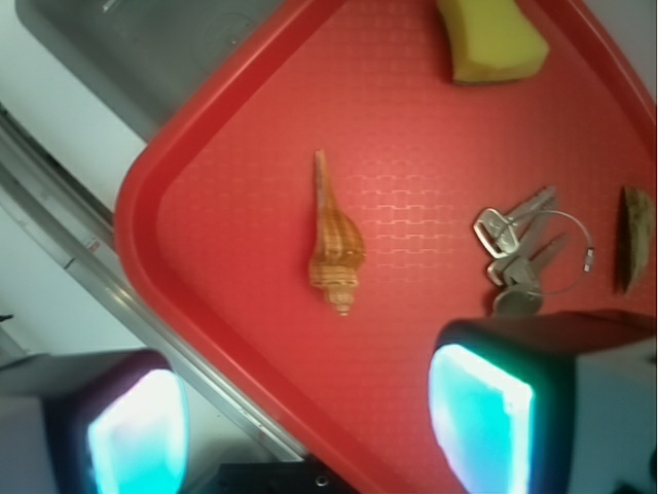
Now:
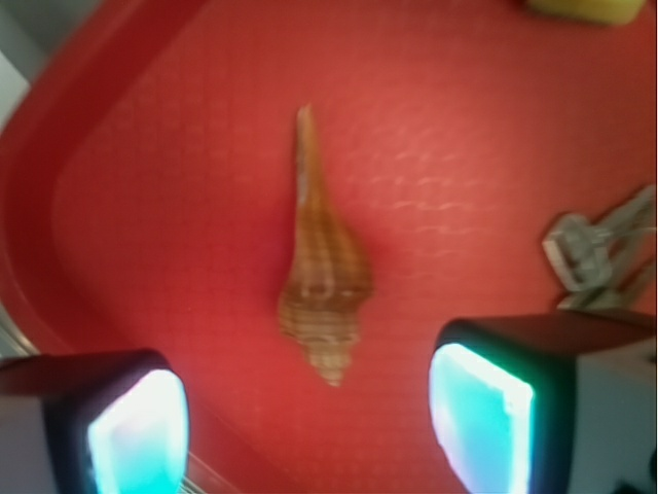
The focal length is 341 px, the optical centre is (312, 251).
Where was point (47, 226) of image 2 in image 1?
[155, 227]
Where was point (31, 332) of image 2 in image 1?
[148, 294]
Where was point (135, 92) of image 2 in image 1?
[214, 142]
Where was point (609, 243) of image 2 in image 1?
[520, 226]
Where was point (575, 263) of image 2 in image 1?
[495, 239]
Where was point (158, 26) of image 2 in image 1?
[231, 103]
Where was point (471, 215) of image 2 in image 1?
[425, 212]
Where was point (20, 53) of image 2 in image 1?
[130, 113]
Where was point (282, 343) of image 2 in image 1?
[308, 299]
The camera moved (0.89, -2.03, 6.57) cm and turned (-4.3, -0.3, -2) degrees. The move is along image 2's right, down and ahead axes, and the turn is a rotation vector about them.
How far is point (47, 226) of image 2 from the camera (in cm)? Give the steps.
In image 1: (155, 227)
Lens distortion: too large to triangulate
Estimated depth: about 11.0 cm
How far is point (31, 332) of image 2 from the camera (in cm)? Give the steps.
In image 1: (148, 294)
Lens distortion: too large to triangulate
Estimated depth: about 10.2 cm
